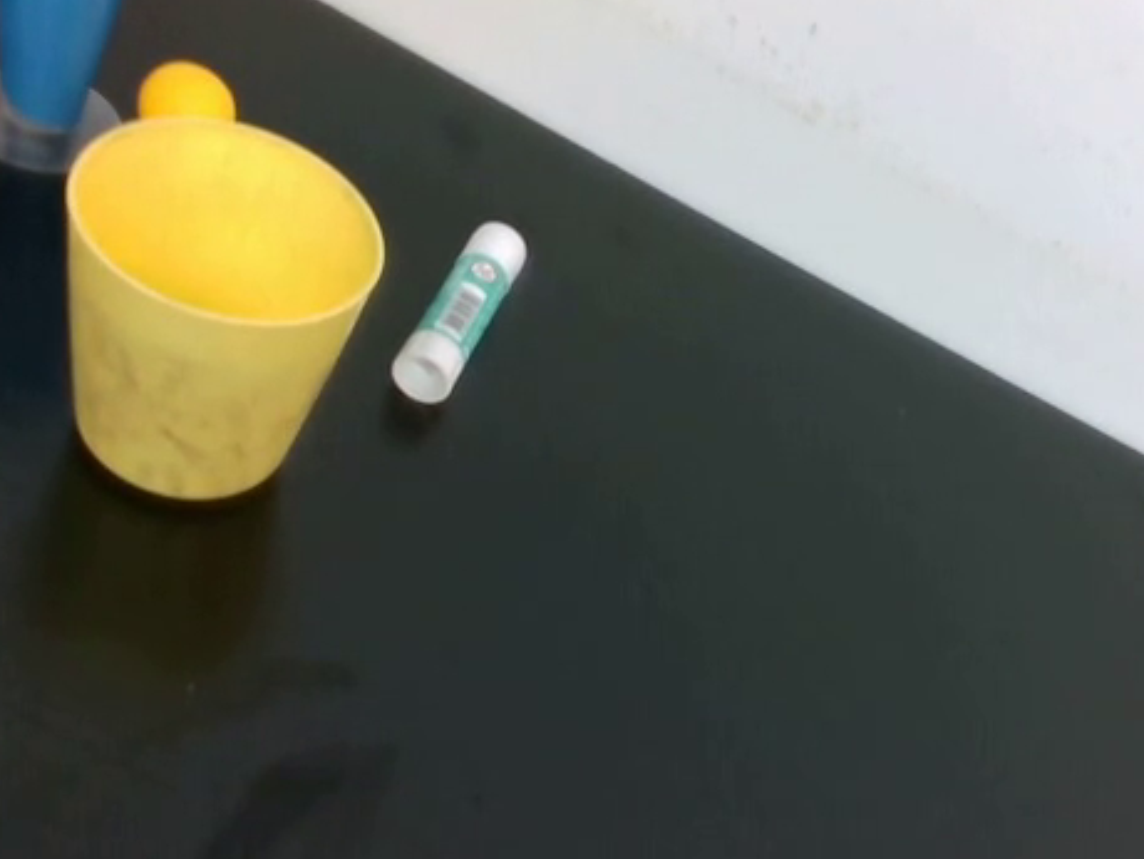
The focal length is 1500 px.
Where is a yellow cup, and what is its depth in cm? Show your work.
Position in the image: (227, 254)
Edges: (225, 122), (225, 495)
Size in pixels = 495 - 122 = 373 px
True size ~ 10.5 cm
Distance from the camera = focal length * true size / size in pixels = 1500 * 10.5 / 373 = 42.2 cm
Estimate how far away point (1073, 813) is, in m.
0.51
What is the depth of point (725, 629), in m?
0.50
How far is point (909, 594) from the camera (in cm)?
54.9
